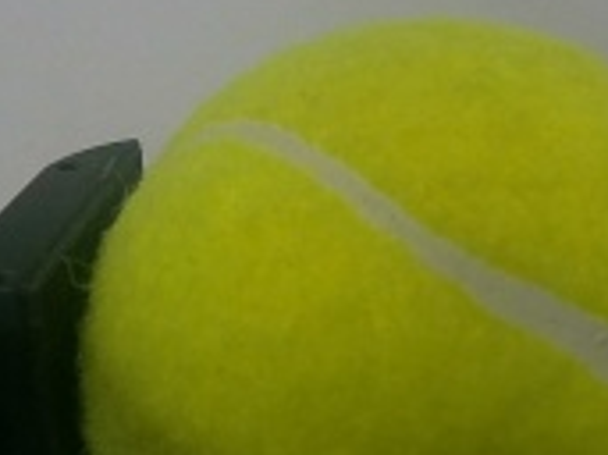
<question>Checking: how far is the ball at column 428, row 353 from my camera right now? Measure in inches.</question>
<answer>2.3 inches</answer>
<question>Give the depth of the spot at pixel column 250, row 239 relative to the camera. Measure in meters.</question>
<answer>0.065 meters</answer>
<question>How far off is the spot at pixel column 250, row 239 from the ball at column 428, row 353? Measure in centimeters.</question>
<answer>1.7 centimeters</answer>
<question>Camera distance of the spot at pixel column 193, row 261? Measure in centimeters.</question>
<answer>6.7 centimeters</answer>
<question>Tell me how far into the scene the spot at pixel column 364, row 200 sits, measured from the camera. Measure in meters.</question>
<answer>0.063 meters</answer>
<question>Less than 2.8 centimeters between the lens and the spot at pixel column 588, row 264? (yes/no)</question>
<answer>no</answer>
